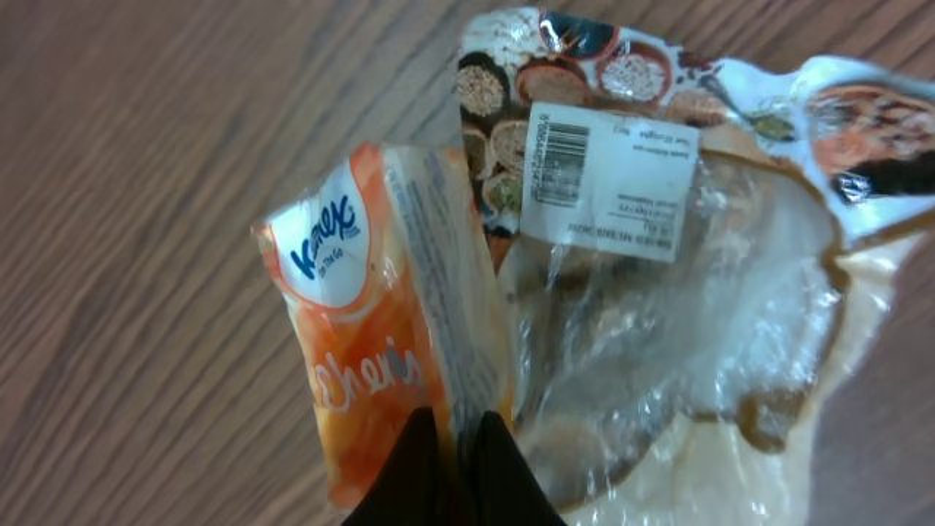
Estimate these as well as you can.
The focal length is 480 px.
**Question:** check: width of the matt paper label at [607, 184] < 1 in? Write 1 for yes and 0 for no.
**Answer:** 0

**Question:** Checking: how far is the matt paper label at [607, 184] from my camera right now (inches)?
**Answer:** Its depth is about 5.5 in.

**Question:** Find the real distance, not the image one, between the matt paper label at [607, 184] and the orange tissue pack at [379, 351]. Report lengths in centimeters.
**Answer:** Just about 8.7 cm.

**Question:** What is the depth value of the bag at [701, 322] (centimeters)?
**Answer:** I'd say 15.2 cm.

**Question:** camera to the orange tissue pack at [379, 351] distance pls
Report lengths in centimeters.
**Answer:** Approximately 9.0 cm.

